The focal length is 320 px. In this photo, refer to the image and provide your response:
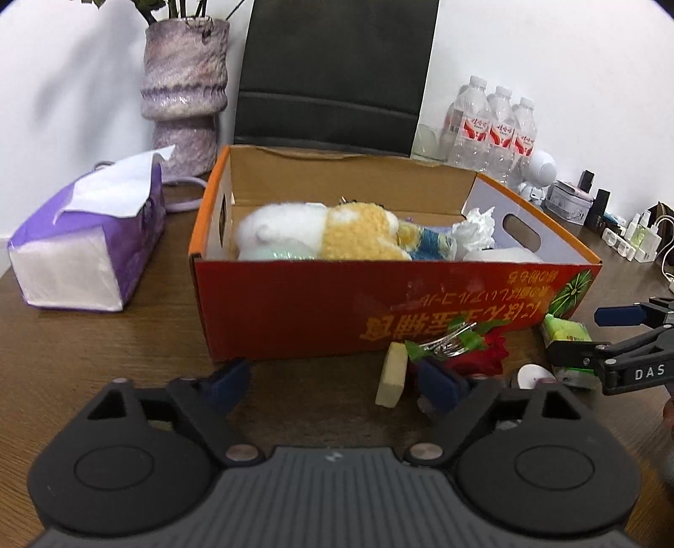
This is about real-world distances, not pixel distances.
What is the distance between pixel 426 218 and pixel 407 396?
0.28m

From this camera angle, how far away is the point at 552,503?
36 millimetres

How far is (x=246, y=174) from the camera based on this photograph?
0.32 meters

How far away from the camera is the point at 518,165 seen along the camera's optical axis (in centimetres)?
52.6

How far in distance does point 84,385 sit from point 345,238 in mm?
191

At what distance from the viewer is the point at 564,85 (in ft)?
1.50

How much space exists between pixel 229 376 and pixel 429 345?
108 mm

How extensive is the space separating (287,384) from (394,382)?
0.192 feet

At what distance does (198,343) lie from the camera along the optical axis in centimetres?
17.9

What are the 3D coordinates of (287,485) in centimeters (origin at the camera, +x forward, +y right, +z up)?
(4.9, -0.9, -3.7)

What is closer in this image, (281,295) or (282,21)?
(281,295)

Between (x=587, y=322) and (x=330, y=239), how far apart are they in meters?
0.29

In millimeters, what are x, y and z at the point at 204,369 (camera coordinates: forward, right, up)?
(165, -74, -49)

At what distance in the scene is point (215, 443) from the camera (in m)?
0.06

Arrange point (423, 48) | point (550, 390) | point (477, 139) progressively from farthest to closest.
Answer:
point (477, 139), point (423, 48), point (550, 390)

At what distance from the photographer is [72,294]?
0.16 meters

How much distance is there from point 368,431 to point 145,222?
0.22m

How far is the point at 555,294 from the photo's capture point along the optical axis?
8.35 inches

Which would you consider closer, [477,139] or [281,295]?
[281,295]

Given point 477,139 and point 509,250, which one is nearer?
point 509,250

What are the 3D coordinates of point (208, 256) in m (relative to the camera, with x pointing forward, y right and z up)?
(0.147, -0.063, 0.014)

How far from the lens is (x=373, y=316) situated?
0.17m

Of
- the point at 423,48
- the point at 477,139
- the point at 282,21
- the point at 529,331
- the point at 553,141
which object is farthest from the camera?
the point at 553,141
